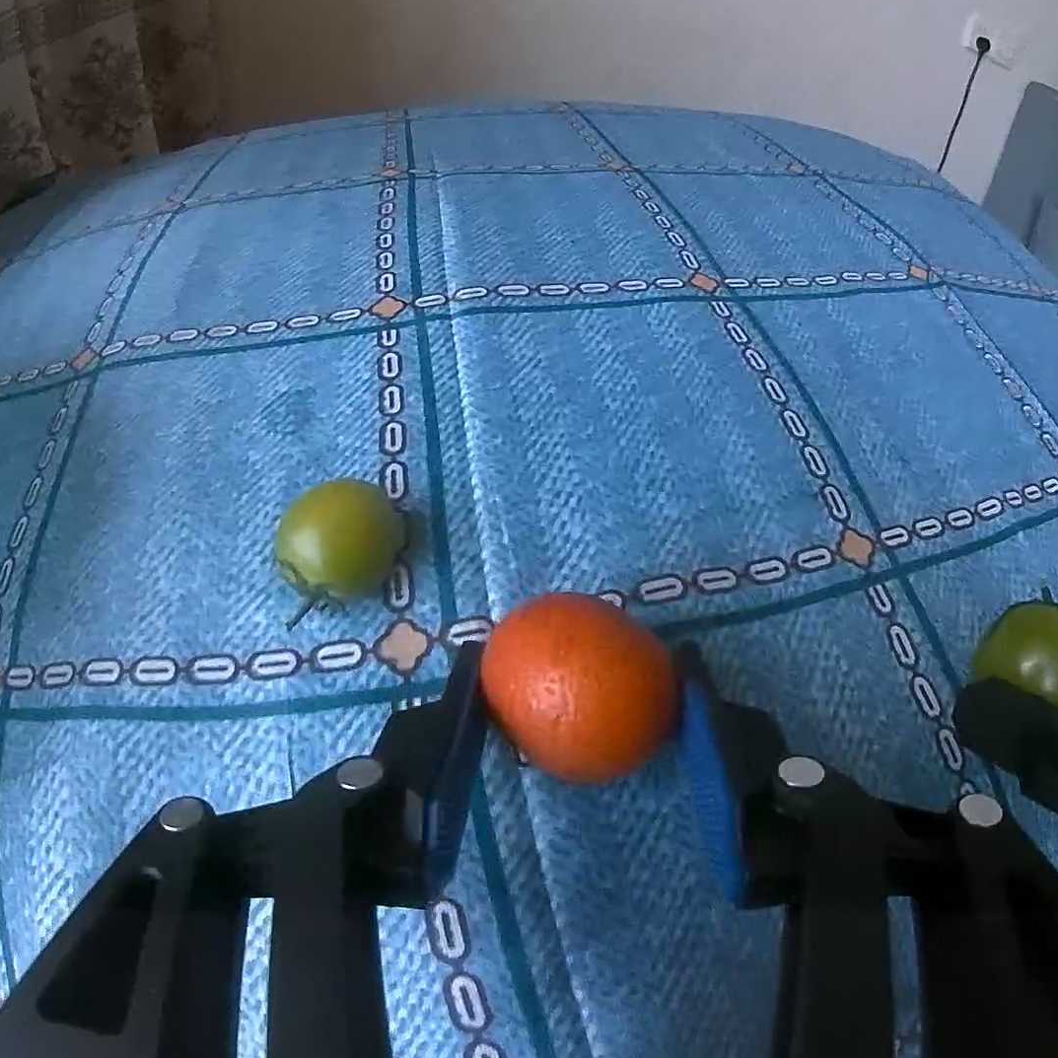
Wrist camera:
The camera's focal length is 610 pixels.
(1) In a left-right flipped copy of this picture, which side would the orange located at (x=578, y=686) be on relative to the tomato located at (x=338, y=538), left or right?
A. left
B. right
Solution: A.
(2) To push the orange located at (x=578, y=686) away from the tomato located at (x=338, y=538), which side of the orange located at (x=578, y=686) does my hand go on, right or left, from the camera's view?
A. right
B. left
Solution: B.
